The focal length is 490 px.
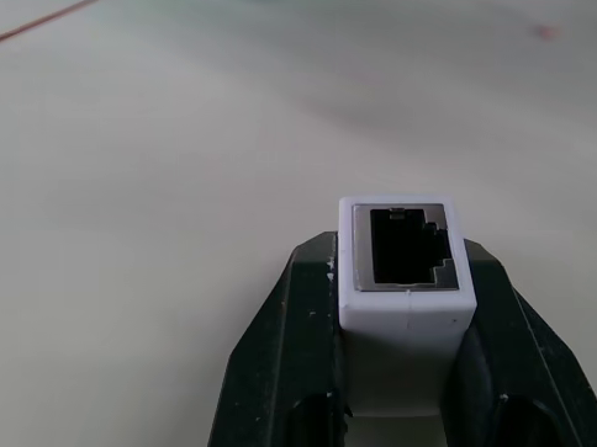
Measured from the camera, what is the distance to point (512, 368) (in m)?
0.059

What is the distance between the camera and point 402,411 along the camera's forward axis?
0.078 m

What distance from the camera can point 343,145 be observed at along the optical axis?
128 millimetres

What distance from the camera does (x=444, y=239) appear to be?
0.072 m

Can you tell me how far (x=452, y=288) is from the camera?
65 mm

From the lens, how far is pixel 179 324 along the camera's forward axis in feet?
0.301

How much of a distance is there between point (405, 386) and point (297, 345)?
23 mm

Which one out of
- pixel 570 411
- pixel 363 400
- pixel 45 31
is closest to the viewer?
pixel 570 411

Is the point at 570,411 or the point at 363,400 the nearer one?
the point at 570,411

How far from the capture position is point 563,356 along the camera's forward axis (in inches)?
2.43

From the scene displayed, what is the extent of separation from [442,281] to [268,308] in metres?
0.025

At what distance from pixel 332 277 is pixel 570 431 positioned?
36mm

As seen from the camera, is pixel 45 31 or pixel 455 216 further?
pixel 45 31

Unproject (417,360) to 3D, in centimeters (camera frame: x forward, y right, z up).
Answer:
(7.1, 1.7, -2.0)

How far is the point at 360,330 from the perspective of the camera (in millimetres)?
67

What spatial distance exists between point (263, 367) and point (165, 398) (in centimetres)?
3.0

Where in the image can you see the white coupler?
[406,272]

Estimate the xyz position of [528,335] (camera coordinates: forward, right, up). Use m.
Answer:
(0.063, 0.031, -0.015)
